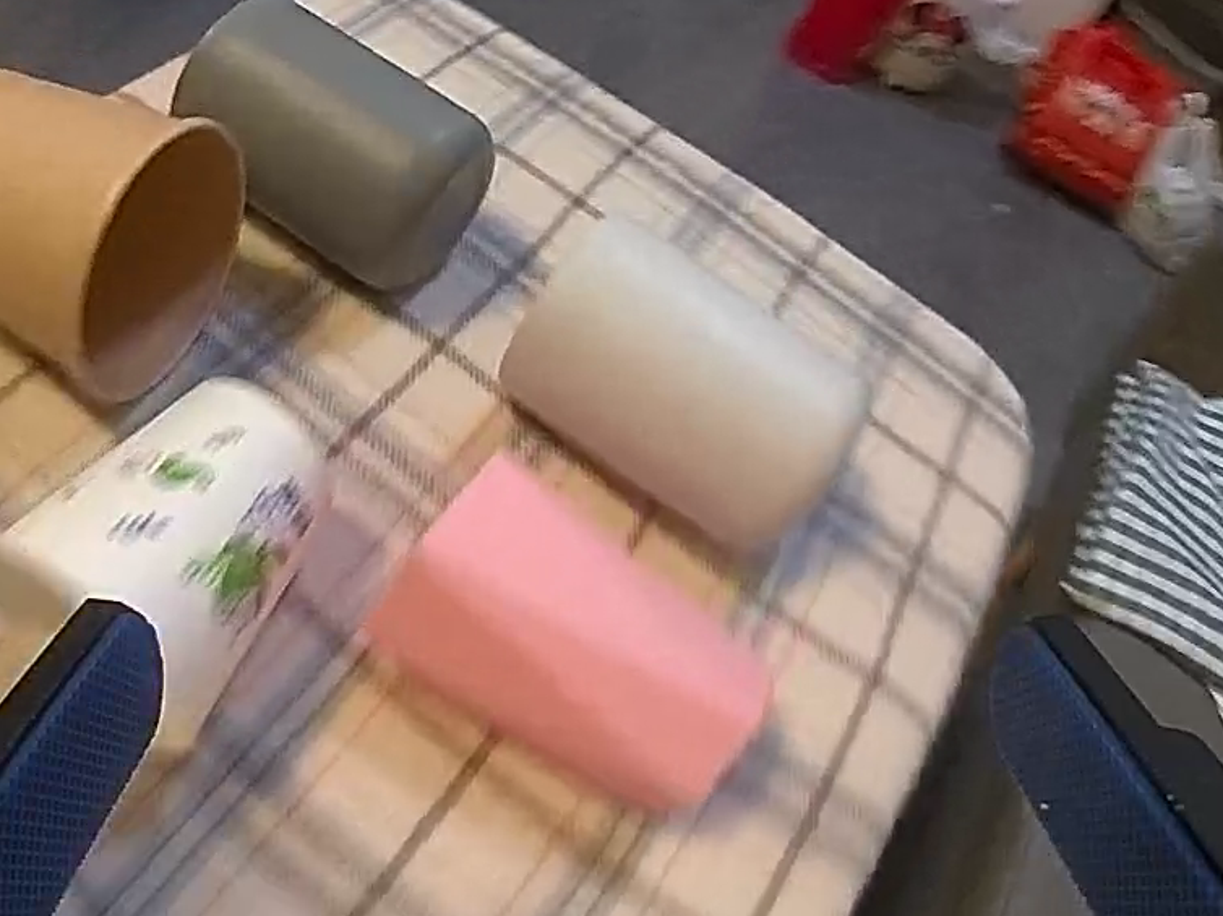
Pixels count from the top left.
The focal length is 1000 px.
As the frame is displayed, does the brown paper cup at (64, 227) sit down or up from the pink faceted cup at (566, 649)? Up.
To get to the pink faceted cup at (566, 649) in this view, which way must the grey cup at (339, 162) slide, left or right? Right.
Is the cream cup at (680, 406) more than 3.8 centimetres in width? Yep.
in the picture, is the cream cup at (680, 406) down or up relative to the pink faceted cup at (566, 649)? Up.
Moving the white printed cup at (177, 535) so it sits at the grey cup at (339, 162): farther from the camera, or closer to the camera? Farther.
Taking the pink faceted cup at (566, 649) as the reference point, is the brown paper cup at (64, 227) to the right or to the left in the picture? Left.
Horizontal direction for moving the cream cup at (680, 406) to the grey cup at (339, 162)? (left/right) Left.
